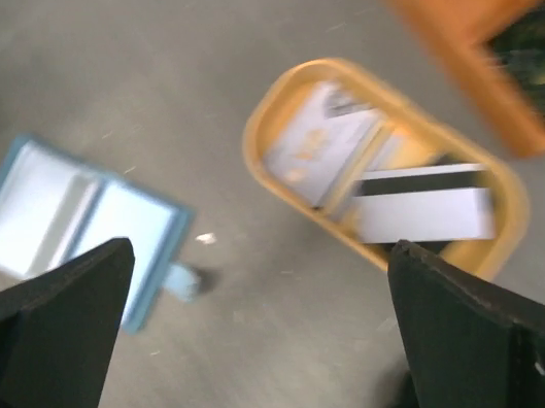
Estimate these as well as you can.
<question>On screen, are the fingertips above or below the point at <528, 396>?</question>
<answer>above</answer>
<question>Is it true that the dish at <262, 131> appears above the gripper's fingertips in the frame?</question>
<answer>yes</answer>
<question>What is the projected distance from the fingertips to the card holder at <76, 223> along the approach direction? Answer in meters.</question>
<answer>0.119</answer>
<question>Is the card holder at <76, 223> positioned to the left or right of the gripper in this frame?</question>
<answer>left</answer>
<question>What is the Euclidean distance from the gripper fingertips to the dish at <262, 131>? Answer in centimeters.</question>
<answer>19.6</answer>
